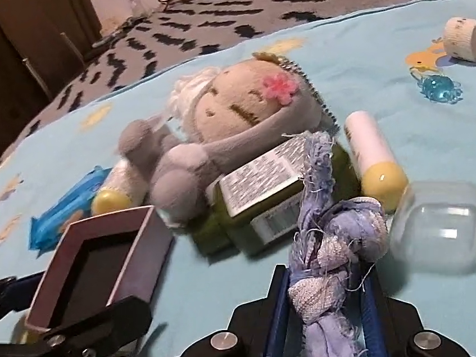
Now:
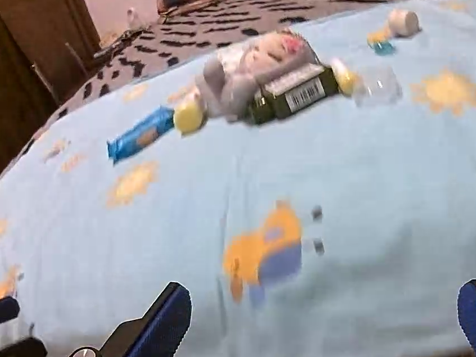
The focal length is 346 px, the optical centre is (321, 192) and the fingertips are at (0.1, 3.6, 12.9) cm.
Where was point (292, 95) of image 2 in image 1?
[265, 215]
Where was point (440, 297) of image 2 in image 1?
out of view
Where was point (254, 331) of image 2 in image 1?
out of view
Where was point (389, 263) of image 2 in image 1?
out of view
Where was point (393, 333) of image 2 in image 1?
out of view
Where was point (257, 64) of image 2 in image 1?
[212, 125]
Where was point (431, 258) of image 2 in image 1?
out of view
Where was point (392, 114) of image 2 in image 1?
out of view
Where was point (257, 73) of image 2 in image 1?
[212, 144]
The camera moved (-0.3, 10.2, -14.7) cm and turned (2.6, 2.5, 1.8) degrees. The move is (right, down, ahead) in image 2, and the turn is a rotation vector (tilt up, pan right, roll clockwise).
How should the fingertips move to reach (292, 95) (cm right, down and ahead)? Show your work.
Match in image 1: (265, 215)
Lens distortion: small
Corrected for the turn = (265, 215) rotated by (-2.6, -2.5, -1.8) degrees = (250, 233)
Disparity in y = 233 - 95 = 138 px
Pixels from centre = 233 - 192 = 41 px
Depth = (focal length * move down - pixels from centre * move ahead) / disparity = (346 * 10.2 - 41 * (-14.7)) / 138 = (3529.2 - (-602.7)) / 138 = 4131.9 / 138 = 29.9 cm
Right of the camera ~ -2.6 cm
Down from the camera ~ -8.7 cm
From the fingertips = (right, down, depth) - fingertips = (-2.6, -8.7, 29.9) - (0.1, 3.6, 12.9) = (-2.7, -12.3, 17.0) cm
Between the fingers? no
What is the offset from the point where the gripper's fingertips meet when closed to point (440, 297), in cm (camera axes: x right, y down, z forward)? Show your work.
Match in image 1: out of view, so can't triangulate
Depth ~ 16.7 cm
Right of the camera ~ 6.2 cm
Down from the camera ~ 5.5 cm
From the fingertips = (right, down, depth) - fingertips = (6.2, 5.5, 16.7) - (0.1, 3.6, 12.9) = (6.1, 1.9, 3.8) cm
Between the fingers? no
